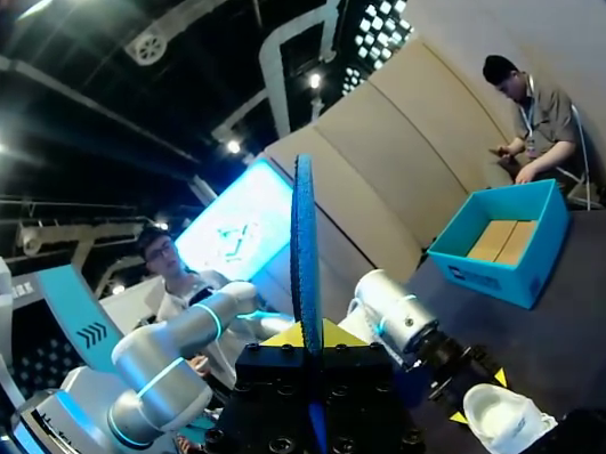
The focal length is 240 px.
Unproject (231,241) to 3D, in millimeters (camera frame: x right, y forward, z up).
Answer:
(-561, 1816, -109)

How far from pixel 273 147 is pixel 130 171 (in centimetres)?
428.3

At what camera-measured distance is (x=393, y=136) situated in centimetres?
220.2

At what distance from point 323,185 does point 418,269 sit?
4.240 ft

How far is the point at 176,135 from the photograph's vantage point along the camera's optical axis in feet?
14.666

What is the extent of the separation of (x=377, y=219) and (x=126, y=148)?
4.843m

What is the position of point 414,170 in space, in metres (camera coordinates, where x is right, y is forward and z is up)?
(1.133, 2.220, 0.584)

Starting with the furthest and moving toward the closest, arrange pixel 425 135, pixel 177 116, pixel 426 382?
pixel 177 116, pixel 425 135, pixel 426 382

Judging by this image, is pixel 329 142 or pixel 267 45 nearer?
pixel 329 142

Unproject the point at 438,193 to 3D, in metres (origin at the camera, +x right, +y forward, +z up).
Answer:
(1.417, 2.221, 0.362)

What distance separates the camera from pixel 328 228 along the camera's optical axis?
1.949m

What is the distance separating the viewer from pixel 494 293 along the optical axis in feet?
1.463

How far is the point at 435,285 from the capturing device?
0.734 meters

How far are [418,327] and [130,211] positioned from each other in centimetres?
657.9

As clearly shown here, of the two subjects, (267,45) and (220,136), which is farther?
(220,136)

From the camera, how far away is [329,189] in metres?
2.052

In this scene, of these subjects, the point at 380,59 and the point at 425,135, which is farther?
the point at 380,59

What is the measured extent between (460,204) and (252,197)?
2.131m

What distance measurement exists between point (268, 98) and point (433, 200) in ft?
15.422

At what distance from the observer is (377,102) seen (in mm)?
2174

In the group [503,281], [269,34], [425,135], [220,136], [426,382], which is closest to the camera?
[503,281]

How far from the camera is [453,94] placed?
1.878 m

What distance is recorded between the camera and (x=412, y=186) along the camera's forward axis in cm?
224.4
